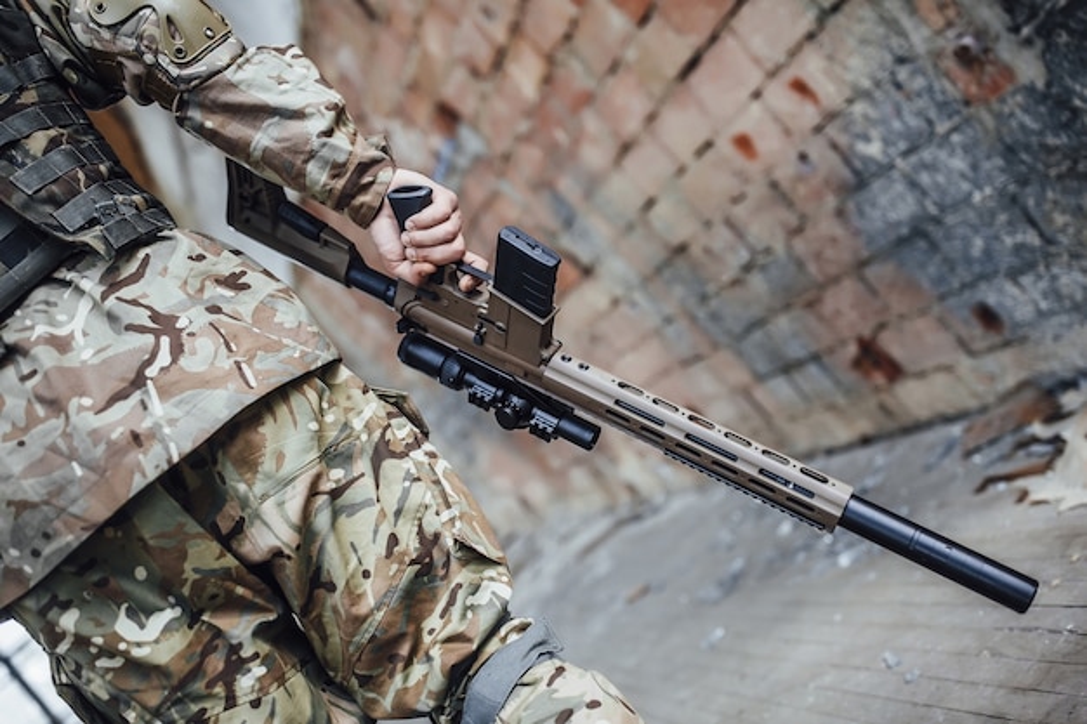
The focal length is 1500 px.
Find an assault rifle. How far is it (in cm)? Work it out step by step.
Pixel: (568, 384)
Edge pixels: (235, 197), (1027, 606)
Size in pixels = √((1027 - 235)² + (606 - 197)²) = 891 px
Physical size ≈ 97.4 cm
Distance from the camera = focal length × physical size / size in pixels = 1500 × 97.4 / 891 = 164.0 cm
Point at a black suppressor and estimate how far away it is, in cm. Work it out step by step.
Pixel: (940, 554)
Edge pixels: (846, 509), (1034, 598)
Size in pixels = √((1034 - 846)² + (598 - 509)²) = 208 px
Physical size ≈ 21.9 cm
Distance from the camera = focal length × physical size / size in pixels = 1500 × 21.9 / 208 = 157.9 cm
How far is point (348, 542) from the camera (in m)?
1.51
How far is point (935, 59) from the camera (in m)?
1.94
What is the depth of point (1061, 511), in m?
1.89
